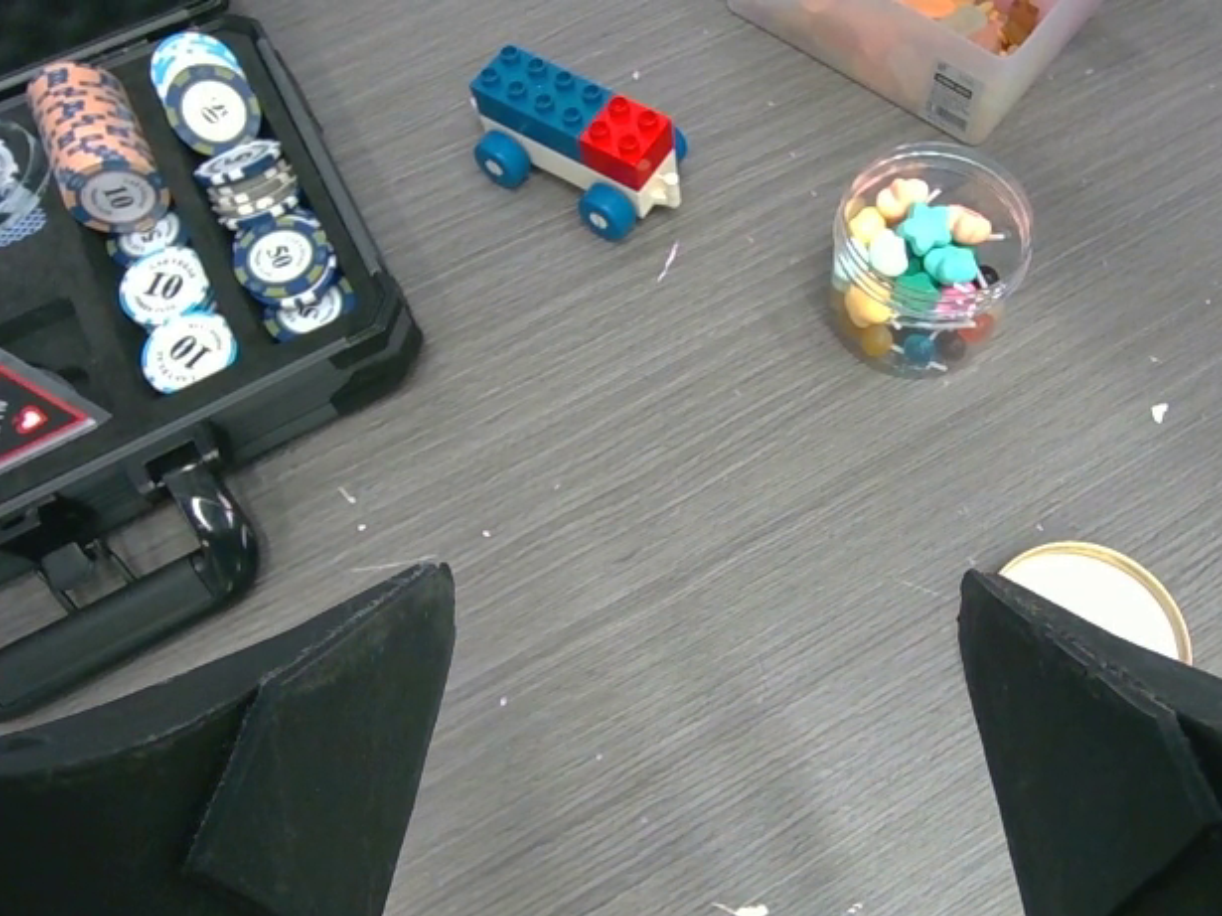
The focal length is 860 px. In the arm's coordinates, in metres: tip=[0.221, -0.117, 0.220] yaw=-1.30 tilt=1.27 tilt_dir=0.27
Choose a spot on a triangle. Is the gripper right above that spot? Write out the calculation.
Triangle: at (26, 412)
Where the gripper would land: (722, 731)
Error right in the picture ≈ -0.279 m
Error up in the picture ≈ 0.118 m
Picture right, in the arm's axes = (cos(yaw), sin(yaw)) = (cos(-1.30), sin(-1.30)) = (0.267, -0.964)
Picture up, in the arm's axes = (-sin(yaw), cos(yaw)) = (0.964, 0.267)
Move = error right · picture right + error up · picture up = -0.279 · (0.267, -0.964) + 0.118 · (0.964, 0.267) = (0.039, 0.300) m
Goal = tip + move = (0.221, -0.117) + (0.039, 0.300) = (0.260, 0.183) m
Distance to move = √(0.039² + 0.300²) = 0.303 m
Lined up (within 0.02 m)? 0.303 ≥ 0.02, so no
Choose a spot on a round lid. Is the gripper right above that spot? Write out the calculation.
Round lid: at (1085, 577)
Where the gripper would land: (722, 731)
Error right in the picture ≈ 0.153 m
Error up in the picture ≈ 0.061 m
Picture right, in the arm's axes = (cos(yaw), sin(yaw)) = (cos(-1.30), sin(-1.30)) = (0.267, -0.964)
Picture up, in the arm's axes = (-sin(yaw), cos(yaw)) = (0.964, 0.267)
Move = error right · picture right + error up · picture up = 0.153 · (0.267, -0.964) + 0.061 · (0.964, 0.267) = (0.100, -0.131) m
Goal = tip + move = (0.221, -0.117) + (0.100, -0.131) = (0.321, -0.248) m
Distance to move = √(0.100² + (-0.131)²) = 0.165 m
Lined up (within 0.02 m)? 0.165 ≥ 0.02, so no
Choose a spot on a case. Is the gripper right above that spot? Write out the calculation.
Case: at (26, 525)
Where the gripper would land: (722, 731)
Error right in the picture ≈ -0.268 m
Error up in the picture ≈ 0.071 m
Picture right, in the arm's axes = (cos(yaw), sin(yaw)) = (cos(-1.30), sin(-1.30)) = (0.267, -0.964)
Picture up, in the arm's axes = (-sin(yaw), cos(yaw)) = (0.964, 0.267)
Move = error right · picture right + error up · picture up = -0.268 · (0.267, -0.964) + 0.071 · (0.964, 0.267) = (-0.003, 0.277) m
Goal = tip + move = (0.221, -0.117) + (-0.003, 0.277) = (0.218, 0.160) m
Distance to move = √((-0.003)² + 0.277²) = 0.277 m
Lined up (within 0.02 m)? 0.277 ≥ 0.02, so no
